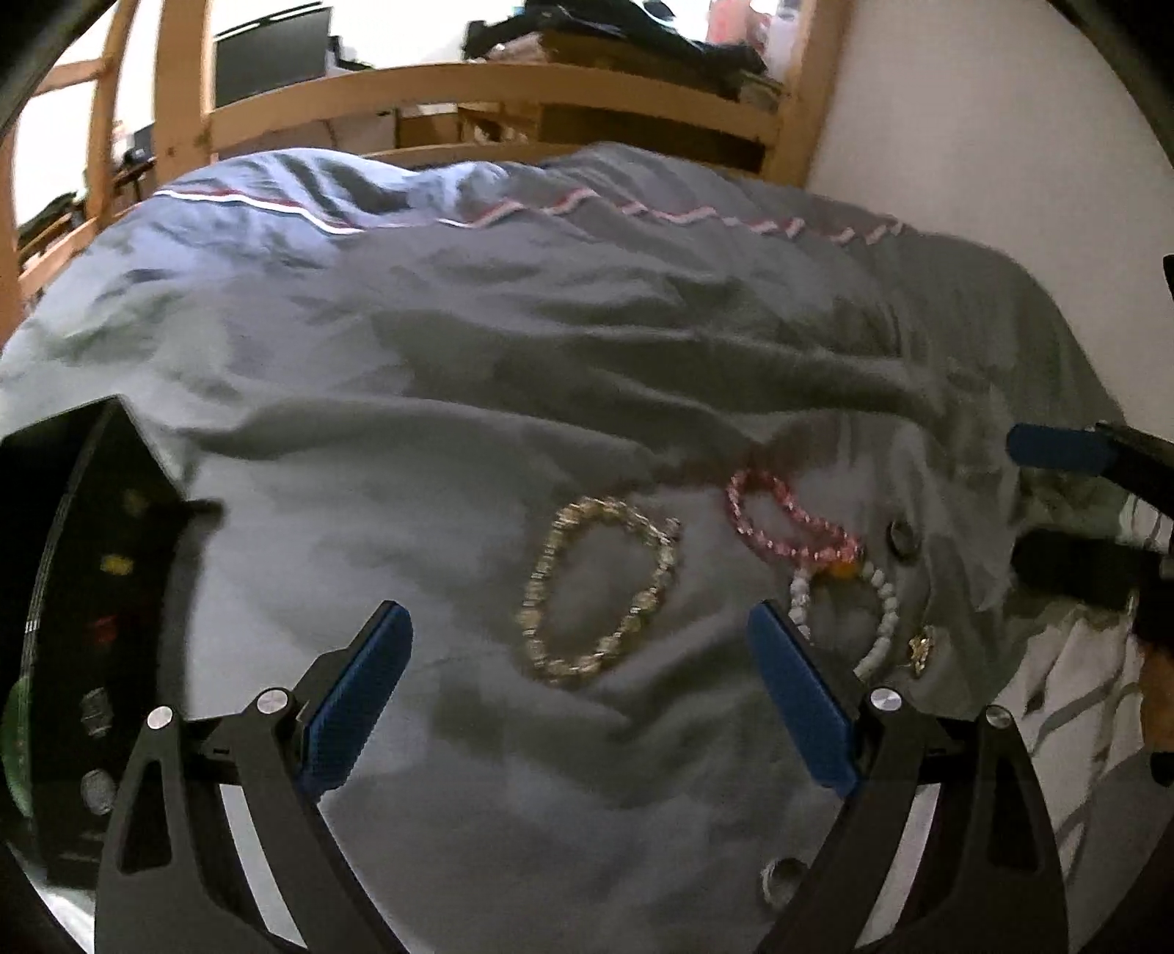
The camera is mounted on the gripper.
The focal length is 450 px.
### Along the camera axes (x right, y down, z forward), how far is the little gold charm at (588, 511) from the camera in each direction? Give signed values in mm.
2, 9, 173

